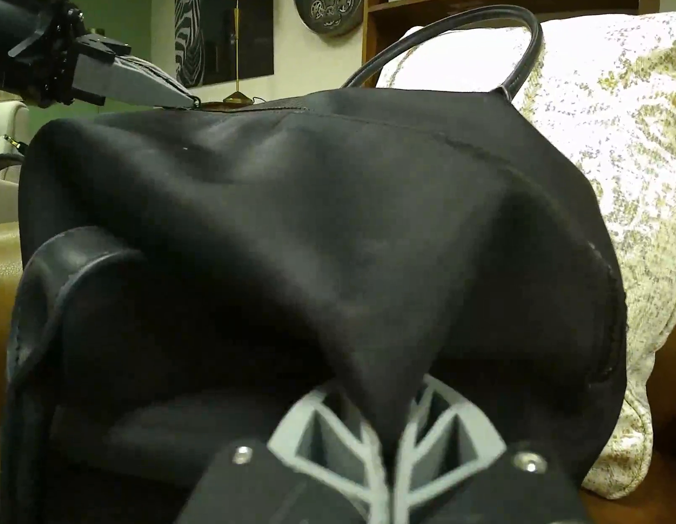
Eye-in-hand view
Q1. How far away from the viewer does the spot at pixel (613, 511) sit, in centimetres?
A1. 25.1 cm

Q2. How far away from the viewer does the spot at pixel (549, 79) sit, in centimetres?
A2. 28.3 cm

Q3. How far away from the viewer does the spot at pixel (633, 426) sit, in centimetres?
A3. 26.0 cm

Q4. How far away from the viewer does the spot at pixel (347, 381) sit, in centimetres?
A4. 9.1 cm

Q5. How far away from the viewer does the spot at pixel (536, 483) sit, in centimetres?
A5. 6.2 cm

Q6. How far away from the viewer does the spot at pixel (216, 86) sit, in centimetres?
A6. 313.6 cm

